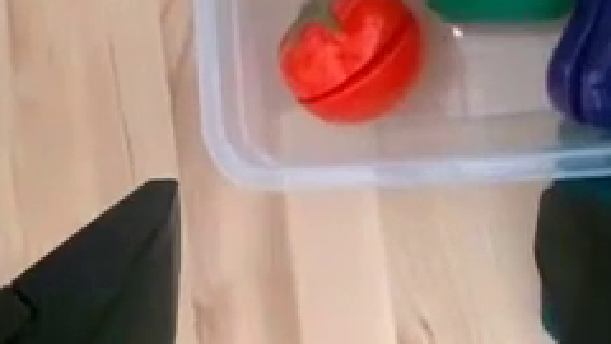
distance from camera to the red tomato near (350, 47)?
30 centimetres
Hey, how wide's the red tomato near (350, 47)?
5 centimetres
